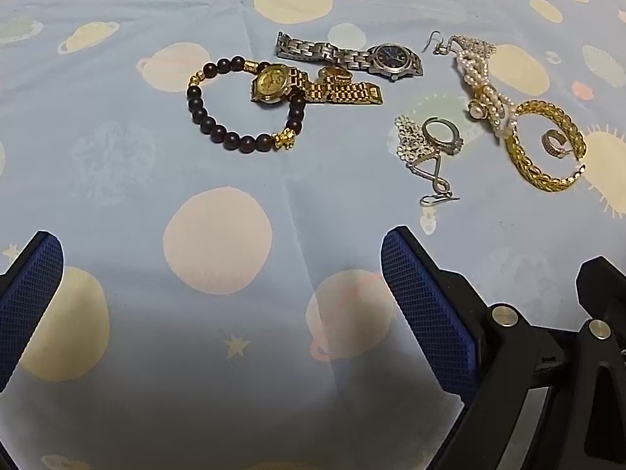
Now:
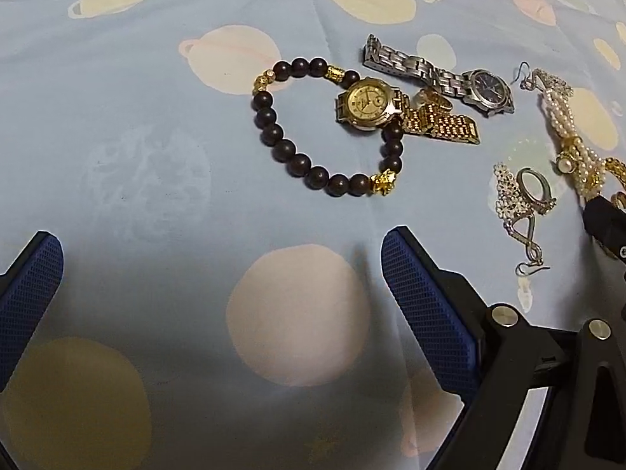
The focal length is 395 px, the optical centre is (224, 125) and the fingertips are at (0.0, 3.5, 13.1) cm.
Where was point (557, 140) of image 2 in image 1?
[470, 92]
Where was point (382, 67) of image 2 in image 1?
[292, 55]
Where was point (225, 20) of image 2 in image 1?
[171, 40]
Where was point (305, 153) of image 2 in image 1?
[221, 124]
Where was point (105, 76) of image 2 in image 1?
[84, 92]
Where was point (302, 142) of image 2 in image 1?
[223, 118]
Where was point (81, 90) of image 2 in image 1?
[67, 104]
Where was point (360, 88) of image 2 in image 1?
[267, 72]
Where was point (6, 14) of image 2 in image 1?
[11, 58]
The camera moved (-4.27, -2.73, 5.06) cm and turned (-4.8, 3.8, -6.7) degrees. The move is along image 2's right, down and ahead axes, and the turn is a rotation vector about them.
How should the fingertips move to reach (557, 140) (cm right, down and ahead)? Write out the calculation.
Match in image 1: (470, 92)
Lens distortion: too large to triangulate
Estimated depth ≈ 15.2 cm
Right of the camera ≈ 17.5 cm
Down from the camera ≈ 0.8 cm
Offset = (right, down, depth) - fingertips = (17.5, 0.8, 15.2) - (0.0, 3.5, 13.1) = (17.5, -2.7, 2.1) cm
Between the fingers? no
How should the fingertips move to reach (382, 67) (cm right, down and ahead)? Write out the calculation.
Match in image 1: (292, 55)
Lens distortion: too large to triangulate
Estimated depth ≈ 17.1 cm
Right of the camera ≈ 7.3 cm
Down from the camera ≈ -2.7 cm
Offset = (right, down, depth) - fingertips = (7.3, -2.7, 17.1) - (0.0, 3.5, 13.1) = (7.3, -6.2, 4.0) cm
Between the fingers? no
